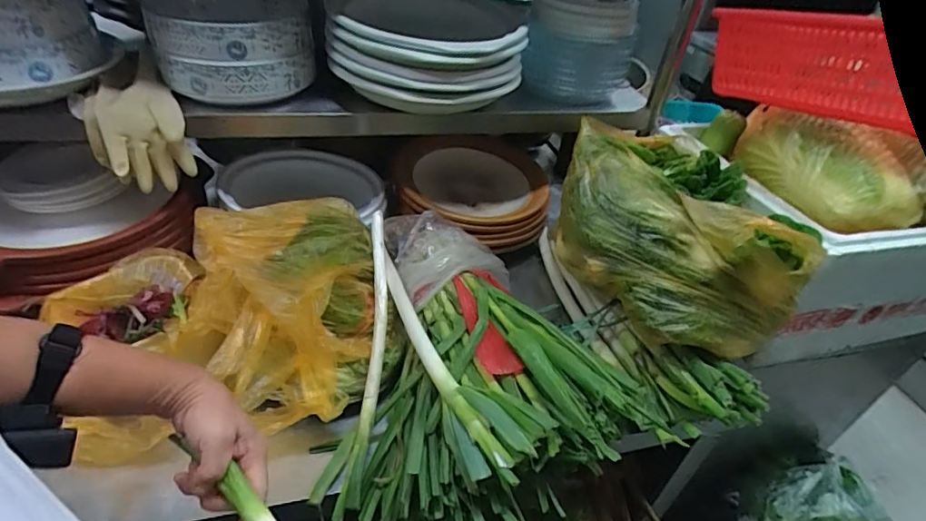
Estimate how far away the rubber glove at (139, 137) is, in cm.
82.2
